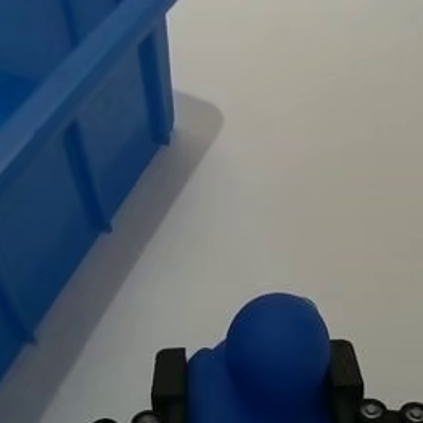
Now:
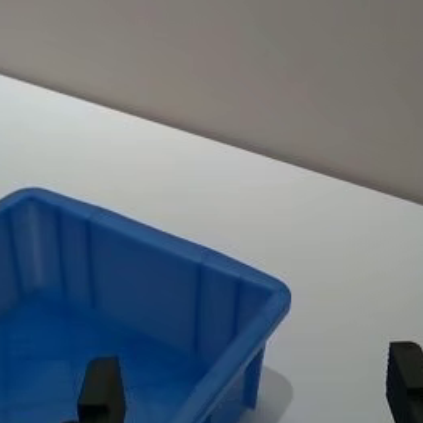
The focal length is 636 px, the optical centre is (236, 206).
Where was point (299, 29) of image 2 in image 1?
out of view
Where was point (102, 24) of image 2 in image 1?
out of view
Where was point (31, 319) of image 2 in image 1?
out of view
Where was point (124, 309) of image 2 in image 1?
out of view
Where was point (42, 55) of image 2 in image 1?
out of view
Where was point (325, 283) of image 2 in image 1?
out of view
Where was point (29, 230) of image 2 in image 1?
out of view
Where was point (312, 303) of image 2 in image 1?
[245, 12]
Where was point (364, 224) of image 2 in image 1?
out of view
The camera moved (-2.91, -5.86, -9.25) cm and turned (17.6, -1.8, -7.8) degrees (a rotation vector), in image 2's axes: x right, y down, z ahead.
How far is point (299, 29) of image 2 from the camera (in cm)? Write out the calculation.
In image 1: out of view, so can't triangulate
Depth ~ 52.6 cm
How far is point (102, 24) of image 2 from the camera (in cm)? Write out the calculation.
In image 1: out of view, so can't triangulate
Depth ~ 61.8 cm
